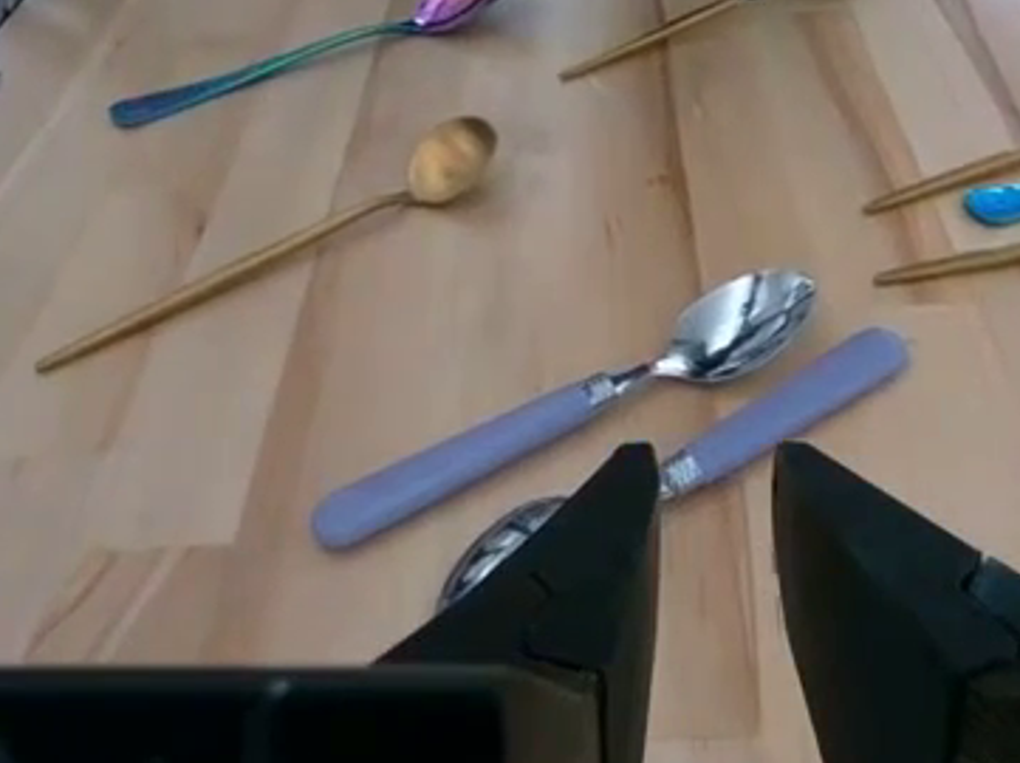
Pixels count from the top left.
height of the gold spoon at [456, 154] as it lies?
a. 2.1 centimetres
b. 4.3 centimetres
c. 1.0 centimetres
a.
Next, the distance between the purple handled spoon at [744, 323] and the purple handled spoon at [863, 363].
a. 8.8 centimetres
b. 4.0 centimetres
b.
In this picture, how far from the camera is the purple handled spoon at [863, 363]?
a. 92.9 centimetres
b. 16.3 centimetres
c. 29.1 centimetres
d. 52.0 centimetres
c.
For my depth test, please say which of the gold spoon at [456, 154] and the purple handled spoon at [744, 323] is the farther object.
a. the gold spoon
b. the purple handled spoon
a.
